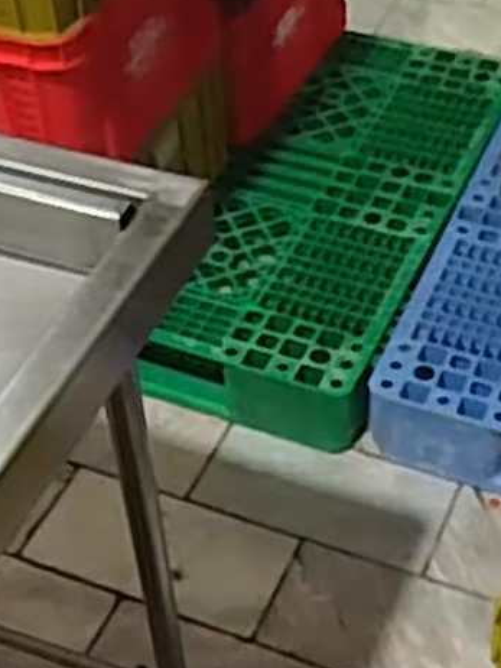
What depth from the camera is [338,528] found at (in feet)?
5.661

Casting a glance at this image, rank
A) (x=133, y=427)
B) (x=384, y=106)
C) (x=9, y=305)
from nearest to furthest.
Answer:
(x=9, y=305), (x=133, y=427), (x=384, y=106)

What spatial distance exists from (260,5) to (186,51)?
0.926 feet

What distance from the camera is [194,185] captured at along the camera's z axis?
0.940 meters

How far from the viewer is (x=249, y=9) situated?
2095mm

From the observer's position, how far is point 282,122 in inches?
90.05

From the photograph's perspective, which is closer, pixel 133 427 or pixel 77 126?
pixel 133 427

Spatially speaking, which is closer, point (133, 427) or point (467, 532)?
point (133, 427)

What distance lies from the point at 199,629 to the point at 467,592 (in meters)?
0.400

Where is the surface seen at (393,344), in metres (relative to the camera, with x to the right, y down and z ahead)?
(0.231, 0.020, 1.798)

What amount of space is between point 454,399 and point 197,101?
707 millimetres

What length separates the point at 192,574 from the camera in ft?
5.624

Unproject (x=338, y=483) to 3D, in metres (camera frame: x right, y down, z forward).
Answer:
(0.141, 0.240, 1.758)

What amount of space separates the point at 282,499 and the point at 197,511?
0.143 meters

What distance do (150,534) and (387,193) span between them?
1080 millimetres

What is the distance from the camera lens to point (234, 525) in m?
1.770

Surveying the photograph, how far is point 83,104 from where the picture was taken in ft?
5.247

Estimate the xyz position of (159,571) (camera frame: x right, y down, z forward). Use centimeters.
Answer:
(-10.3, 26.9, 123.1)

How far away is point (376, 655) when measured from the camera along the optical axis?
5.017 feet

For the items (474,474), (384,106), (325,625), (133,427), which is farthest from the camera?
(384,106)

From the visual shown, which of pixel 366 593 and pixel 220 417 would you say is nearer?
pixel 366 593

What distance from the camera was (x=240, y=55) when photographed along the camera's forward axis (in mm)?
2105

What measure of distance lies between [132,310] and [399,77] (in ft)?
5.403
